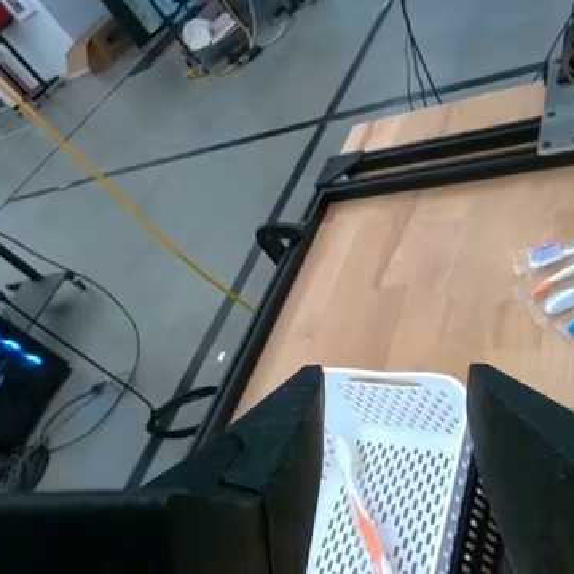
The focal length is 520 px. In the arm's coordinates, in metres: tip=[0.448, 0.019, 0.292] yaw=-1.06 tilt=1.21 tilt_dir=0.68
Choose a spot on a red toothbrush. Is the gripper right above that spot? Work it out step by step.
Red toothbrush: at (364, 526)
Going straight down, the gripper lands: below the picture
Gap right in the picture ≈ -0.120 m
Gap up in the picture ≈ 0.096 m
Picture right, in the arm's axes = (cos(yaw), sin(yaw)) = (cos(-1.06), sin(-1.06)) = (0.489, -0.872)
Picture up, in the arm's axes = (-sin(yaw), cos(yaw)) = (0.872, 0.489)
Move = gap right * picture right + gap up * picture up = -0.120 * (0.489, -0.872) + 0.096 * (0.872, 0.489) = (0.025, 0.152) m
New position = tip + move = (0.448, 0.019) + (0.025, 0.152) = (0.473, 0.171) m
Distance to move = sqrt(0.025^2 + 0.152^2) = 0.154 m
Lined up (within 0.02 m)? 0.154 >= 0.02, so no
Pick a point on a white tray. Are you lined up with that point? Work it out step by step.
White tray: at (396, 431)
Going straight down, the gripper lands: below the picture
Gap right in the picture ≈ -0.090 m
Gap up in the picture ≈ 0.172 m
Picture right, in the arm's axes = (cos(yaw), sin(yaw)) = (cos(-1.06), sin(-1.06)) = (0.489, -0.872)
Picture up, in the arm's axes = (-sin(yaw), cos(yaw)) = (0.872, 0.489)
Move = gap right * picture right + gap up * picture up = -0.090 * (0.489, -0.872) + 0.172 * (0.872, 0.489) = (0.106, 0.163) m
New position = tip + move = (0.448, 0.019) + (0.106, 0.163) = (0.554, 0.182) m
Distance to move = sqrt(0.106^2 + 0.163^2) = 0.194 m
Lined up (within 0.02 m)? 0.194 >= 0.02, so no
